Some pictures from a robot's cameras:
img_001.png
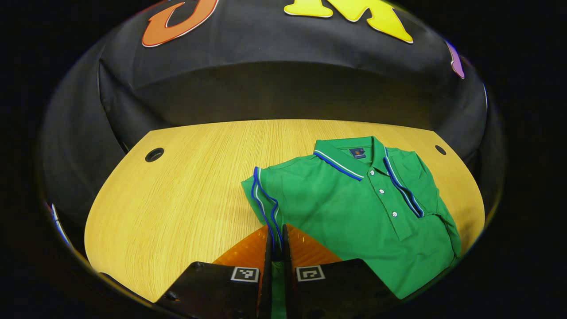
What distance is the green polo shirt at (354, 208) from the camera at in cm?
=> around 17 centimetres
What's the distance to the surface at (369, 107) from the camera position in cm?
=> around 31 centimetres
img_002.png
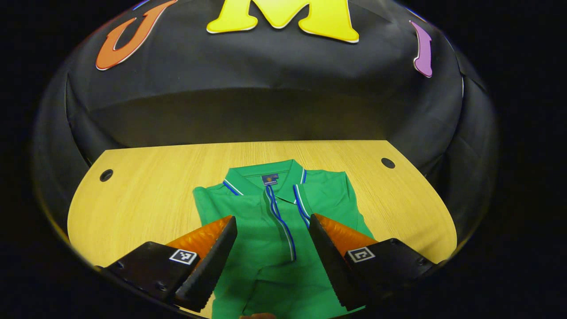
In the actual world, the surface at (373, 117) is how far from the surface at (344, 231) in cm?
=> around 44 centimetres
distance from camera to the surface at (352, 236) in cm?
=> around 9 centimetres
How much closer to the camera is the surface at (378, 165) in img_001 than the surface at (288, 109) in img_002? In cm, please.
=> 10 centimetres
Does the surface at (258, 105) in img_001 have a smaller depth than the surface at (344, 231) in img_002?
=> nope
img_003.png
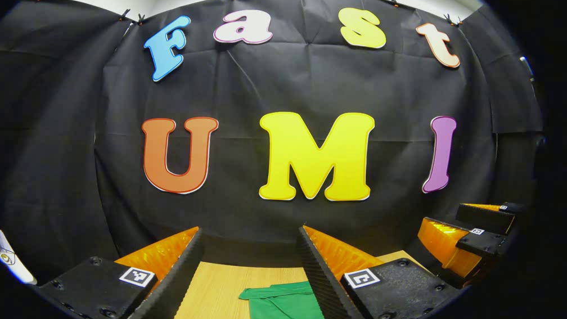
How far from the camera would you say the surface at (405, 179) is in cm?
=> around 45 centimetres
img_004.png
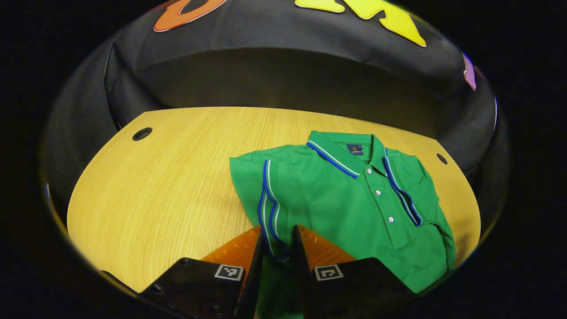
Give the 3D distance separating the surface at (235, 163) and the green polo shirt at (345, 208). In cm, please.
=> around 16 centimetres
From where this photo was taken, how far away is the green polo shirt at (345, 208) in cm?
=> around 15 centimetres
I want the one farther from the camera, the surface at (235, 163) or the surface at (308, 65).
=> the surface at (308, 65)
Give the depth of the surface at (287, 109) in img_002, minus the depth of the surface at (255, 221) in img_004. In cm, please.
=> 17 centimetres
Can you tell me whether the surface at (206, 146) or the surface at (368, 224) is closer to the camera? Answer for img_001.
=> the surface at (368, 224)
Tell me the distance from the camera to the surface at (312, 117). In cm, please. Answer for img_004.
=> around 32 centimetres
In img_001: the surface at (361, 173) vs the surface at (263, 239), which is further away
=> the surface at (361, 173)
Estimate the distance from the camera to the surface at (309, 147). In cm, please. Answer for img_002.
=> around 40 centimetres
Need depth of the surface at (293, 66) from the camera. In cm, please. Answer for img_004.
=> around 23 centimetres
